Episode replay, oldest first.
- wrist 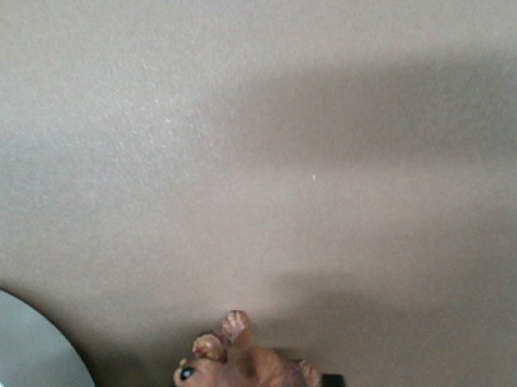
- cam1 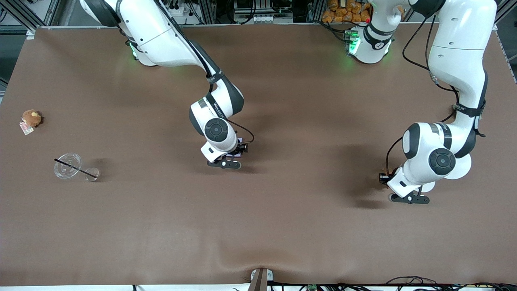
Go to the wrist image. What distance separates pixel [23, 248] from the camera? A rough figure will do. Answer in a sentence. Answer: Pixel [23, 248] sits about 18 cm away.
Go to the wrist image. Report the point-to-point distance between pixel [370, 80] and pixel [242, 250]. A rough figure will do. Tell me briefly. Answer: Somewhere around 7 cm.
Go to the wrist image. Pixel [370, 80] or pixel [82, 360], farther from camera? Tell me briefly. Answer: Probably pixel [82, 360].
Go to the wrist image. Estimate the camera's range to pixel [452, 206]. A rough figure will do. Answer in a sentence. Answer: Its depth is about 16 cm.
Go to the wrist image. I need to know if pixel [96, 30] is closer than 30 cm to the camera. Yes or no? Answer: Yes
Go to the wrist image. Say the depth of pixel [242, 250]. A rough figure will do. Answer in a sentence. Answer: It's roughly 17 cm from the lens.
